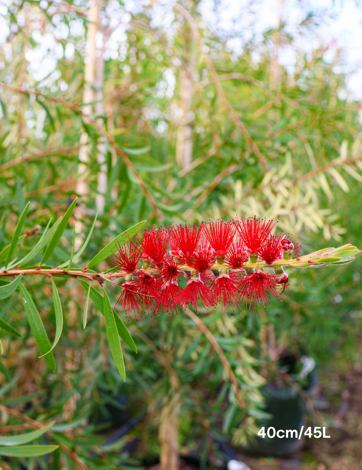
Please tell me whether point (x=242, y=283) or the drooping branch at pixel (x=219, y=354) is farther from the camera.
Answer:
The drooping branch at pixel (x=219, y=354)
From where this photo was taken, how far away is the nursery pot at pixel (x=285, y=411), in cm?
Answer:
201.7 centimetres
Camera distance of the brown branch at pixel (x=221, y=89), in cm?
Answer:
104.1 centimetres
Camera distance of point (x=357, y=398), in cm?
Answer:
247.3 centimetres
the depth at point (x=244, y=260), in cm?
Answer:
53.6 centimetres
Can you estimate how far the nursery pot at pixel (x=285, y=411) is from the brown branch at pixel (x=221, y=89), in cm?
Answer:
153.3 centimetres
